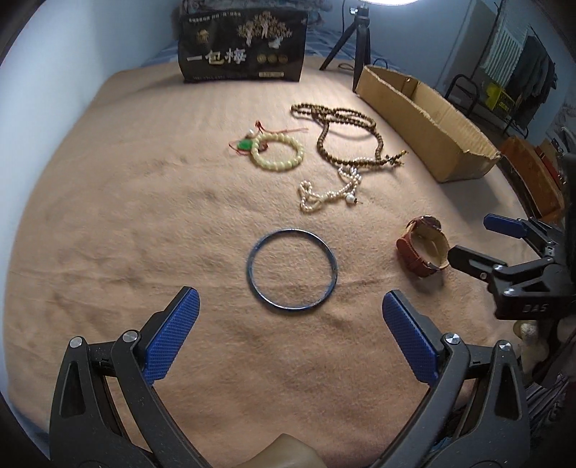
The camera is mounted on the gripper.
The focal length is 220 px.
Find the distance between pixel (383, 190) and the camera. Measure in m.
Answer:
0.226 m
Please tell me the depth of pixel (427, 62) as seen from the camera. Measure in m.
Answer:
1.281 m
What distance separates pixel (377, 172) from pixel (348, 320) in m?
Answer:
0.171 m
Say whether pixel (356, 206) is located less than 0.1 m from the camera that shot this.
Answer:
No
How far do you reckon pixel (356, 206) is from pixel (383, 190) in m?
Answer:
0.046 m
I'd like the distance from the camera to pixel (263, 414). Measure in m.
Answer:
0.113 m
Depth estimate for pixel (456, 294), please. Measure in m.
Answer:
0.172 m
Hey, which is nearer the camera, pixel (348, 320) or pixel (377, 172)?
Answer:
Pixel (348, 320)
